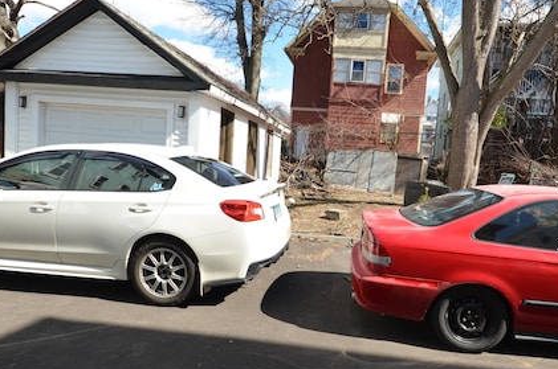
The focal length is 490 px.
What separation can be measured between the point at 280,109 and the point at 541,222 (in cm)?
3339

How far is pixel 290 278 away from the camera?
604cm

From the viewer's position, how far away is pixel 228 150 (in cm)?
1222

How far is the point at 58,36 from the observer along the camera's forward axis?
995 centimetres

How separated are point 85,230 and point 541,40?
8.76m

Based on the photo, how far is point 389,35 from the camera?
27469 millimetres

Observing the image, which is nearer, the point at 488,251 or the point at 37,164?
the point at 488,251

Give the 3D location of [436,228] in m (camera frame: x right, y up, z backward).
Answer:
(1.36, -0.38, -4.13)

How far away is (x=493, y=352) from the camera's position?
13.3ft

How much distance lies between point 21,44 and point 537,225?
381 inches

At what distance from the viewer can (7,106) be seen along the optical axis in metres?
10.1

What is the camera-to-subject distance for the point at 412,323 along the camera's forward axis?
4678 mm

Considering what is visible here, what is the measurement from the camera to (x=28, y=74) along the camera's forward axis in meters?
9.78

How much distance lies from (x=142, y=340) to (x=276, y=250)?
1648 mm

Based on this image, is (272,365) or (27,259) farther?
(27,259)

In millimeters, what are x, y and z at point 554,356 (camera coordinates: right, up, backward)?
(2343, -1464, -4003)

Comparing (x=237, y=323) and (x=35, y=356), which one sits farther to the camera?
(x=237, y=323)

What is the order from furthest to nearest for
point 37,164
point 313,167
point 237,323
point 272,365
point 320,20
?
point 313,167 > point 320,20 > point 37,164 > point 237,323 > point 272,365

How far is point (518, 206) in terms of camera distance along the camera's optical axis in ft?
13.4

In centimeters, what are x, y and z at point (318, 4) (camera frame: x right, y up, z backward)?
(89, 399, -1083)

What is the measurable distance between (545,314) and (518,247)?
1.87ft

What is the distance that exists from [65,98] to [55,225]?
19.0 ft

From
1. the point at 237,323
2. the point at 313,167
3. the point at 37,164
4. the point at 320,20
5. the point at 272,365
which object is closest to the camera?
the point at 272,365
